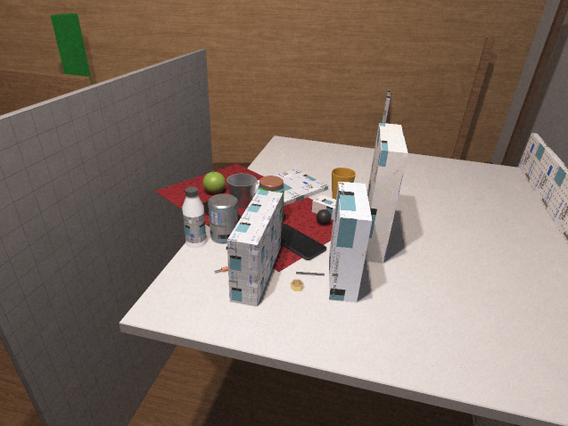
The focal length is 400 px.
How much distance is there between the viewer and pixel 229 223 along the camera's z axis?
1.007m

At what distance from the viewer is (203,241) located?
3.336ft

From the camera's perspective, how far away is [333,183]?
122.6 cm

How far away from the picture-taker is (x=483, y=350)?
0.759m

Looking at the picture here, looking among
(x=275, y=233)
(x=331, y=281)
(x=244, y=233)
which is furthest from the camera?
(x=275, y=233)

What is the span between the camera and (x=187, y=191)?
3.115 ft

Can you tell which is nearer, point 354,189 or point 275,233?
point 354,189

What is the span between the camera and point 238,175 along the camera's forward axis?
1213 millimetres

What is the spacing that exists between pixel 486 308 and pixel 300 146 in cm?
101.3

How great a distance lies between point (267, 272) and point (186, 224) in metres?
0.243

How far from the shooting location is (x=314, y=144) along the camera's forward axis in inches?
66.60

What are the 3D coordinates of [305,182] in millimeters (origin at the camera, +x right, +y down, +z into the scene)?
(71, -103, 1338)

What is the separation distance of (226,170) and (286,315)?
0.738 m

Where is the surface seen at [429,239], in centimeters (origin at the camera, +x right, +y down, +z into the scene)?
(40.2, 7.3, 109.5)

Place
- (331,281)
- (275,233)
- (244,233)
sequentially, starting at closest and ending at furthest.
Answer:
(244,233)
(331,281)
(275,233)

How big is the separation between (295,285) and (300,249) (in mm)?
145

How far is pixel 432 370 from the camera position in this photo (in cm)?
71.4

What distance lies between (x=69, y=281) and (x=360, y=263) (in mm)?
786

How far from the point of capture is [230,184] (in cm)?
115.2

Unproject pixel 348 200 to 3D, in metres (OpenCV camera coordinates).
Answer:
(0.132, -0.025, 0.820)

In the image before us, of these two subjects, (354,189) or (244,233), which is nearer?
(244,233)

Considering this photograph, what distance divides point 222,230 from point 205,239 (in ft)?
0.174
